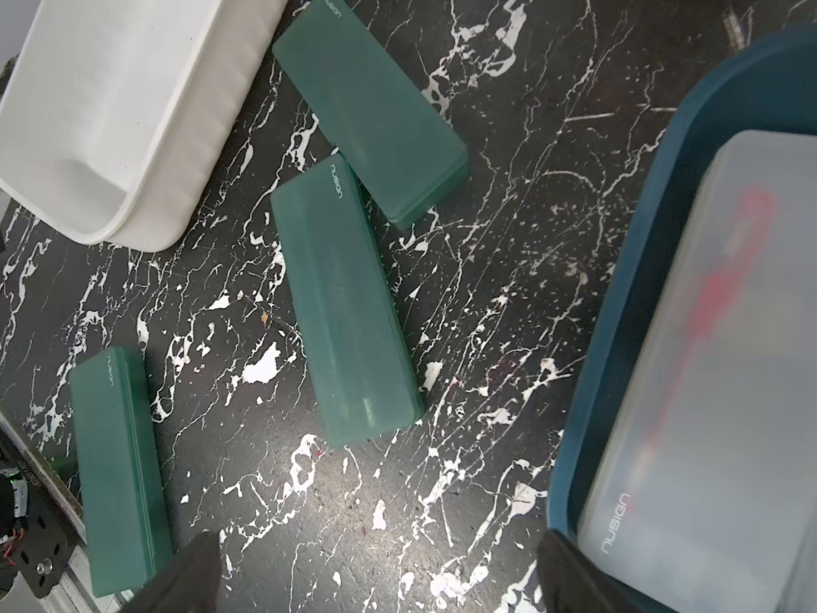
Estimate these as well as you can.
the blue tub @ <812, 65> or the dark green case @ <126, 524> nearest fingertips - the blue tub
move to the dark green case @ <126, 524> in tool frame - left: 218 mm / down: 187 mm / forward: 154 mm
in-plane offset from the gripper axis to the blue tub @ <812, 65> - right: 174 mm / up: 112 mm
